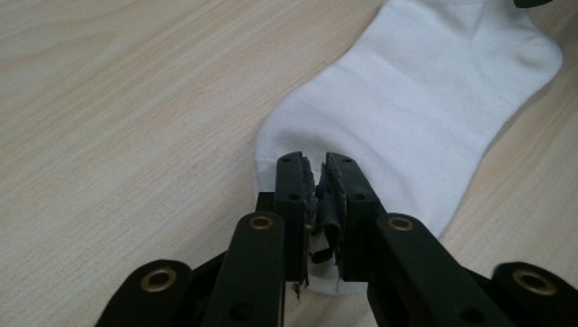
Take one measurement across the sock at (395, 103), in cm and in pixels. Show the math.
True size ≈ 8.0 cm
Endpoints: (337, 62), (477, 161)
Apparent size = √((477 - 337)² + (161 - 62)²) = 171 px
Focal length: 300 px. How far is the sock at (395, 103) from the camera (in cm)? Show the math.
Distance from the camera = focal length × true size / apparent size = 300 × 8.0 / 171 = 14.0 cm
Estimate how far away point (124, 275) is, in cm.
10.9
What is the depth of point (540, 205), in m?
0.134
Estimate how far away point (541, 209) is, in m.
0.134
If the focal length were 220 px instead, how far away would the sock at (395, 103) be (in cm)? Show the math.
Distance from the camera = focal length × true size / apparent size = 220 × 8.0 / 171 = 10.3 cm
